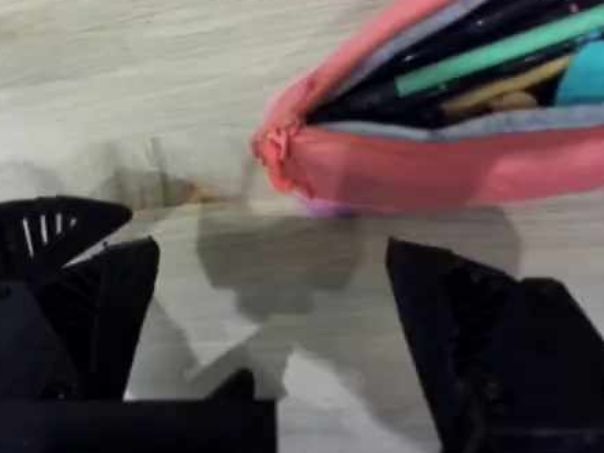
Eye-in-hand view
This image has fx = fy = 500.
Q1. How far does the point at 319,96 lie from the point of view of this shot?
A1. Depth: 20.9 cm.

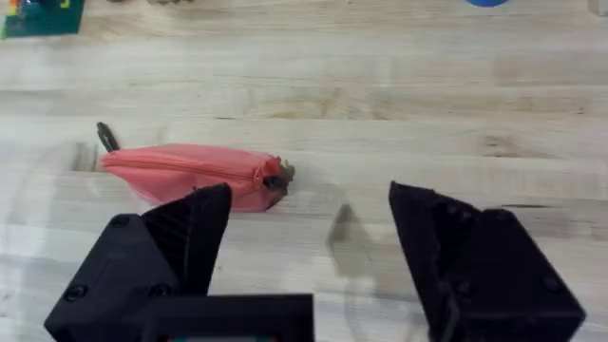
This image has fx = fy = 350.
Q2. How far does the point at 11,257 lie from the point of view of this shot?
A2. Depth: 54.5 cm.

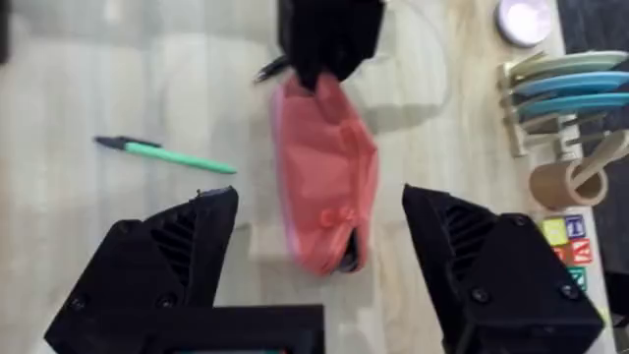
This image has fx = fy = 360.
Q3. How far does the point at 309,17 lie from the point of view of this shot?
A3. Depth: 28.7 cm.

